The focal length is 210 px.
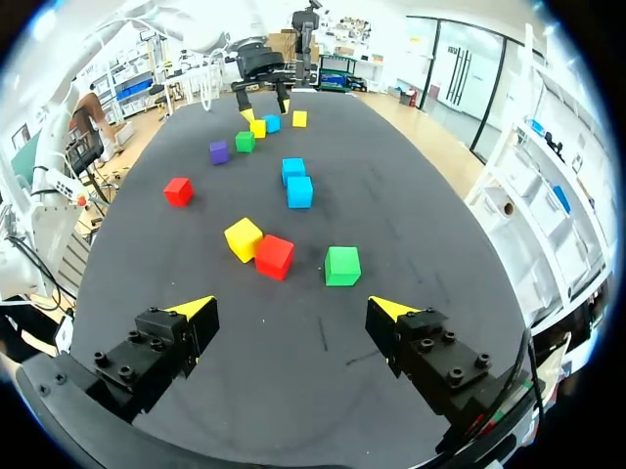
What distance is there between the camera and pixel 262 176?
12.45 inches

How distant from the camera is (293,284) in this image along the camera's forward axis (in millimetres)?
207

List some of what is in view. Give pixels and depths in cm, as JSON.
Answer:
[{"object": "red cube", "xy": [275, 256], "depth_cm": 19.3}]

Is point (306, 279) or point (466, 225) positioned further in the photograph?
point (466, 225)

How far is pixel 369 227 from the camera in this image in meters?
0.261

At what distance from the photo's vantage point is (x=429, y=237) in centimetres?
25.5

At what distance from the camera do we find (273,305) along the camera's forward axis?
19.2cm

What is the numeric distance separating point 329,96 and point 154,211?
678 millimetres

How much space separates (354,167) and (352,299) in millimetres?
235

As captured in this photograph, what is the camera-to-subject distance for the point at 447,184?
0.345m

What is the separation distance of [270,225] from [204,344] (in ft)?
0.605

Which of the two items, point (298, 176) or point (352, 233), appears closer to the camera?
point (352, 233)

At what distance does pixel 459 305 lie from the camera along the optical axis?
0.189m

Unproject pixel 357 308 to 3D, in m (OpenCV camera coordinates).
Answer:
(0.059, 0.082, 0.193)

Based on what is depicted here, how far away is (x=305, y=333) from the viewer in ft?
0.576

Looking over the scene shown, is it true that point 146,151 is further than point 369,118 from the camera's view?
No

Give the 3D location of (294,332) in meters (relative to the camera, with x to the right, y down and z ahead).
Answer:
(-0.005, 0.098, 0.176)

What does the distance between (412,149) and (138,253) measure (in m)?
0.578
